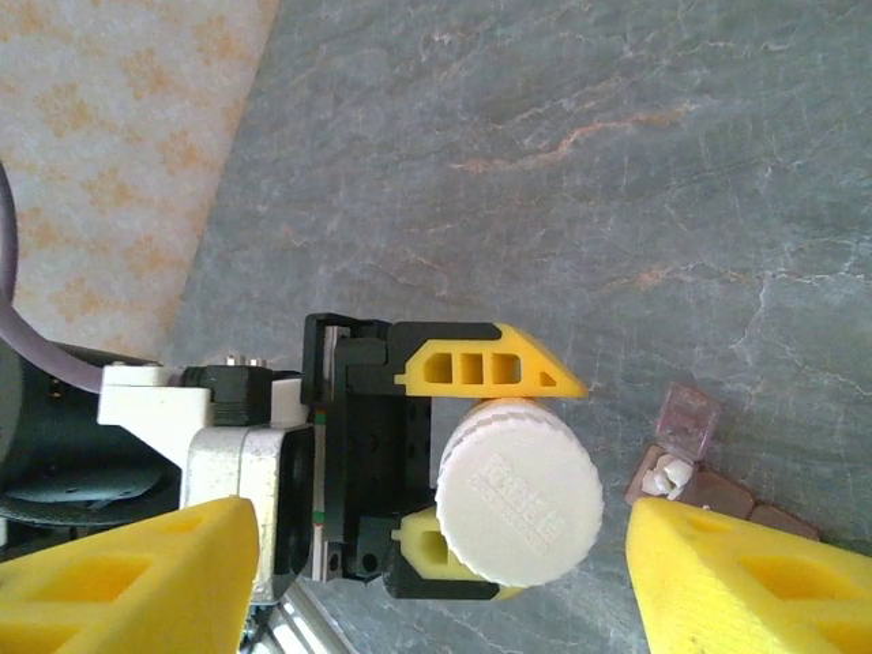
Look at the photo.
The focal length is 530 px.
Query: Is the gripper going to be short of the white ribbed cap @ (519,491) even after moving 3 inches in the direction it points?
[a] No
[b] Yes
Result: a
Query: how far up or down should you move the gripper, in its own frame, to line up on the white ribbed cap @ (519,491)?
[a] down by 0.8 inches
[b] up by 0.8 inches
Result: a
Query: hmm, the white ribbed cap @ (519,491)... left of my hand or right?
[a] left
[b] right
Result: b
